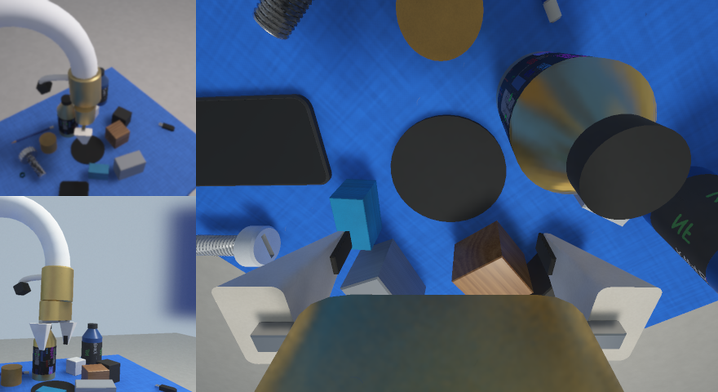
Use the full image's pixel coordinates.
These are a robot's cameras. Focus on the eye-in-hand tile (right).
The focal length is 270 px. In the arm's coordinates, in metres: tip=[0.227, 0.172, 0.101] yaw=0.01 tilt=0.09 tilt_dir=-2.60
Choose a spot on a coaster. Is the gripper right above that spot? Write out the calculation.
Coaster: at (448, 168)
Spot straight below the gripper: (454, 171)
Error right in the image ≈ -0.005 m
Error up in the image ≈ 0.002 m
Image right, in the arm's axes = (cos(yaw), sin(yaw)) = (cos(0.01), sin(0.01)) = (1.000, 0.010)
Image up, in the arm's axes = (-sin(yaw), cos(yaw)) = (-0.010, 1.000)
Move = error right × image right + error up × image up = -0.005 × (1.000, 0.010) + 0.002 × (-0.010, 1.000) = (-0.005, 0.002) m
Target = tip + move = (0.227, 0.172) + (-0.005, 0.002) = (0.222, 0.174) m
Length of the move = √((-0.005)² + 0.002²) = 0.005 m
Lined up (within 0.02 m)? 0.005 < 0.02, so yes
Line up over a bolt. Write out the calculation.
Bolt: at (246, 246)
Spot straight below the gripper: (454, 171)
Error right in the image ≈ -0.179 m
Error up in the image ≈ -0.067 m
Image right, in the arm's axes = (cos(yaw), sin(yaw)) = (cos(0.01), sin(0.01)) = (1.000, 0.010)
Image up, in the arm's axes = (-sin(yaw), cos(yaw)) = (-0.010, 1.000)
Move = error right × image right + error up × image up = -0.179 × (1.000, 0.010) + (-0.067) × (-0.010, 1.000) = (-0.178, -0.069) m
Target = tip + move = (0.227, 0.172) + (-0.178, -0.069) = (0.049, 0.103) m
Length of the move = √((-0.178)² + (-0.069)²) = 0.191 m
Lined up already (within 0.02 m)? 0.191 ≥ 0.02, so no
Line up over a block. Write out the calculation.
Block: at (490, 264)
Spot straight below the gripper: (454, 171)
Error right in the image ≈ 0.032 m
Error up in the image ≈ -0.057 m
Image right, in the arm's axes = (cos(yaw), sin(yaw)) = (cos(0.01), sin(0.01)) = (1.000, 0.010)
Image up, in the arm's axes = (-sin(yaw), cos(yaw)) = (-0.010, 1.000)
Move = error right × image right + error up × image up = 0.032 × (1.000, 0.010) + (-0.057) × (-0.010, 1.000) = (0.033, -0.057) m
Target = tip + move = (0.227, 0.172) + (0.033, -0.057) = (0.260, 0.115) m
Length of the move = √(0.033² + (-0.057)²) = 0.066 m
Lined up already (within 0.02 m)? 0.066 ≥ 0.02, so no
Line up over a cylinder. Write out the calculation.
Cylinder: at (440, 26)
Spot straight below the gripper: (454, 171)
Error right in the image ≈ -0.008 m
Error up in the image ≈ 0.100 m
Image right, in the arm's axes = (cos(yaw), sin(yaw)) = (cos(0.01), sin(0.01)) = (1.000, 0.010)
Image up, in the arm's axes = (-sin(yaw), cos(yaw)) = (-0.010, 1.000)
Move = error right × image right + error up × image up = -0.008 × (1.000, 0.010) + 0.100 × (-0.010, 1.000) = (-0.009, 0.100) m
Target = tip + move = (0.227, 0.172) + (-0.009, 0.100) = (0.218, 0.272) m
Length of the move = √((-0.009)² + 0.100²) = 0.100 m
Lined up already (within 0.02 m)? 0.100 ≥ 0.02, so no
